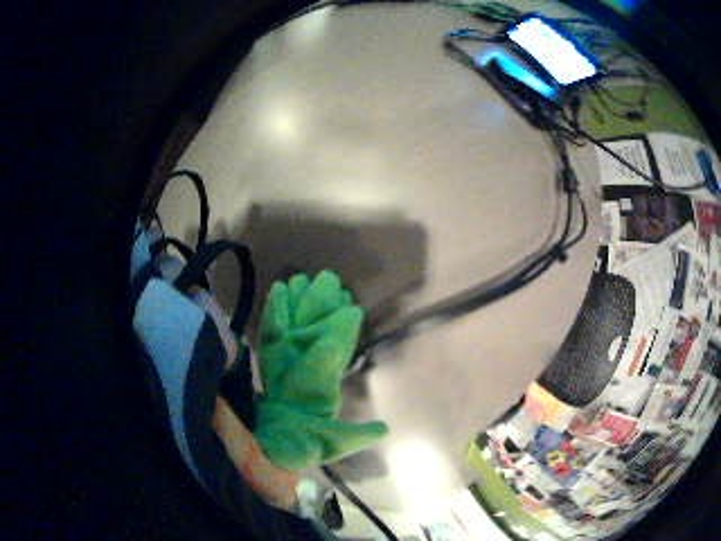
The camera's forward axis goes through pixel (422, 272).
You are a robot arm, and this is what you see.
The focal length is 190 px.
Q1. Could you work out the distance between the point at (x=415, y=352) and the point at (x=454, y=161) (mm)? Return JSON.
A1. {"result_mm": 127}

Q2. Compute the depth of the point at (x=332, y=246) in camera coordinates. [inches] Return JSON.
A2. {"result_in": 3.5}

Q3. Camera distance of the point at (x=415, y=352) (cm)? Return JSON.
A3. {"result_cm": 11.2}

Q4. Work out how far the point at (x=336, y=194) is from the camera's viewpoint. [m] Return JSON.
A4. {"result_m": 0.086}

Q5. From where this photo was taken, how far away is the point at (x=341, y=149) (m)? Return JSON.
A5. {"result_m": 0.083}

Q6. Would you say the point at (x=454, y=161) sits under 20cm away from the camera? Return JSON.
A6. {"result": true}

